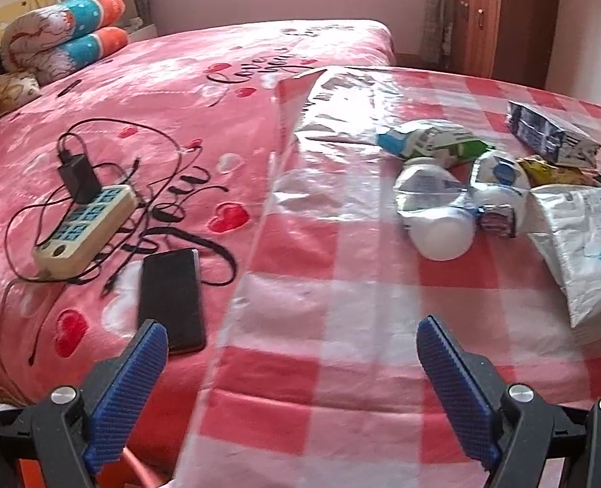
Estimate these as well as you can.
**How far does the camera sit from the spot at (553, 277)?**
~0.204 meters

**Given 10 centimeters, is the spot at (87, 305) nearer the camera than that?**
no

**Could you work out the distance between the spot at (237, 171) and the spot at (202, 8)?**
~2.588 meters

